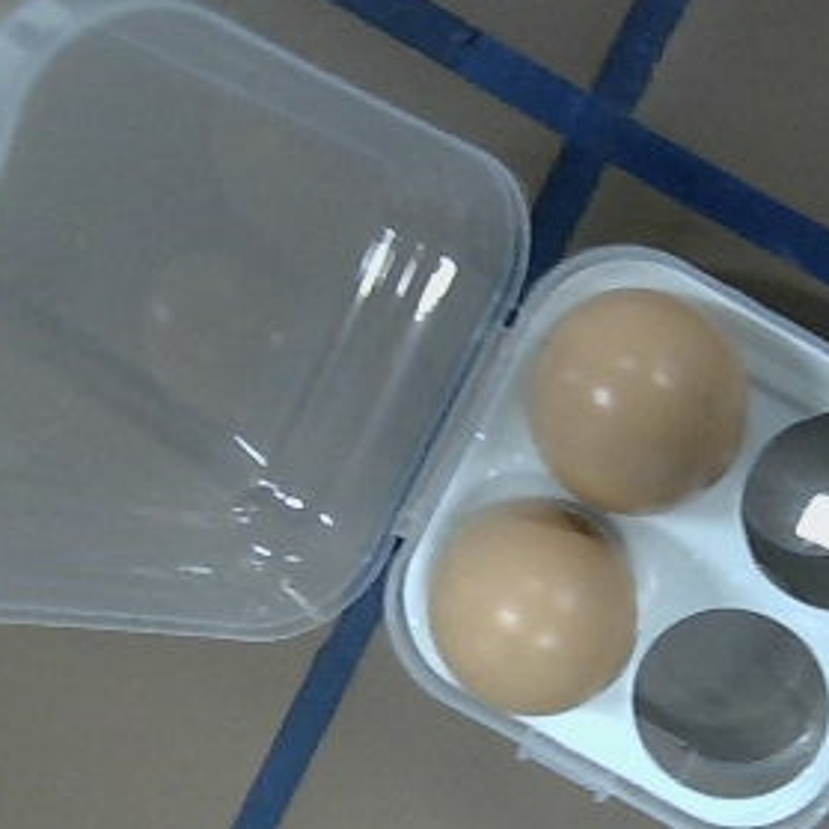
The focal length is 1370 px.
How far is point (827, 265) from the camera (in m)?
0.289
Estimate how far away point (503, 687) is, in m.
0.254
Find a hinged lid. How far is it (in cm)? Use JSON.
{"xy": [206, 283], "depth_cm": 30.0}
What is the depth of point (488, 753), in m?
0.322
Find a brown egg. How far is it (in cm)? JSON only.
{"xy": [643, 393], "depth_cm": 23.6}
